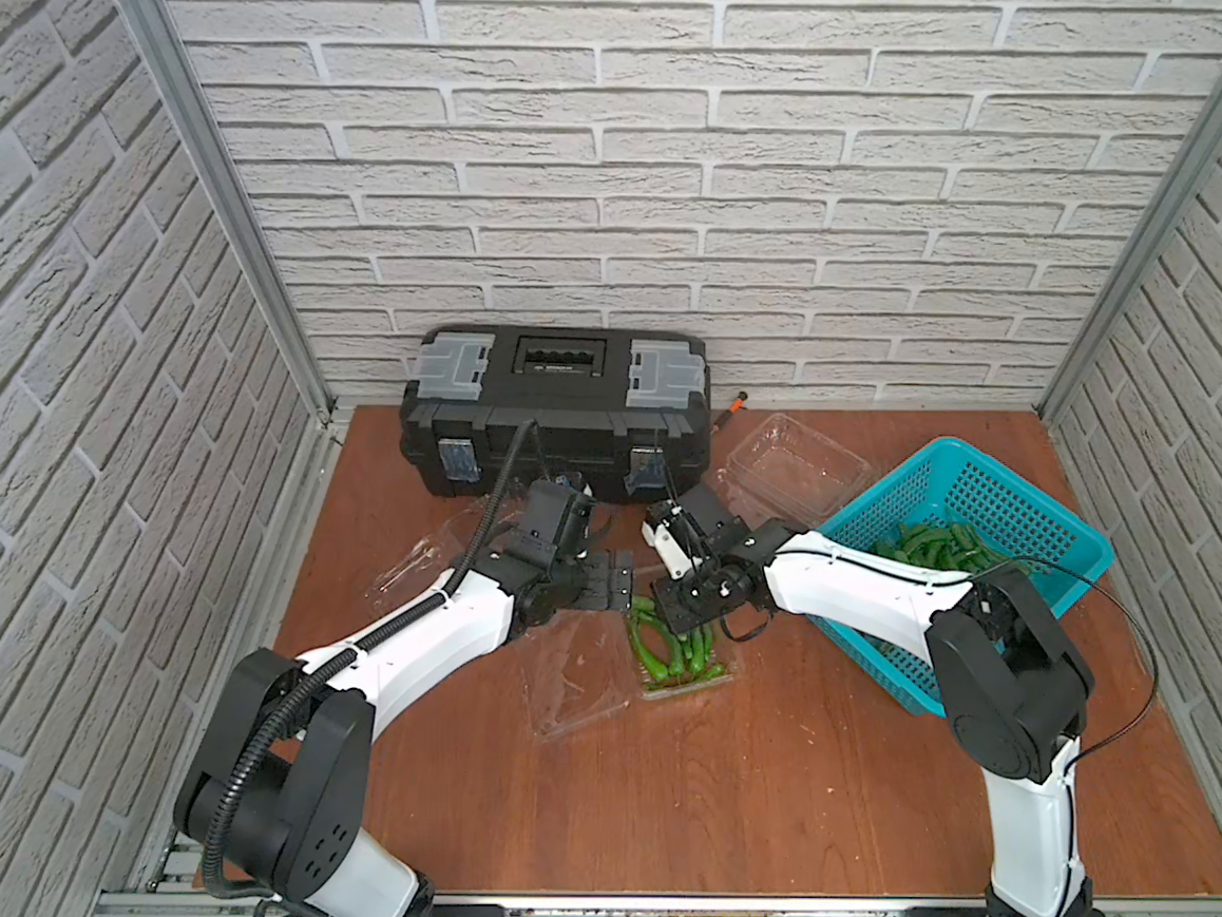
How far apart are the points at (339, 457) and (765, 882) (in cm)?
83.4
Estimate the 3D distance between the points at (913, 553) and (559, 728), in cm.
51.2
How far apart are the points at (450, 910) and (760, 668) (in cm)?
43.4
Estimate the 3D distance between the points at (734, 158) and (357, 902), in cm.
88.0
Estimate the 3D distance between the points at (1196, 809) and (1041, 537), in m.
0.343
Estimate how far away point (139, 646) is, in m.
0.835
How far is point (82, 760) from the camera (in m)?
0.751
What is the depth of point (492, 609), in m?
0.606
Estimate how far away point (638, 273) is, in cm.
108.9
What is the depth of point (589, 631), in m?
0.953
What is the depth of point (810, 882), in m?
0.799
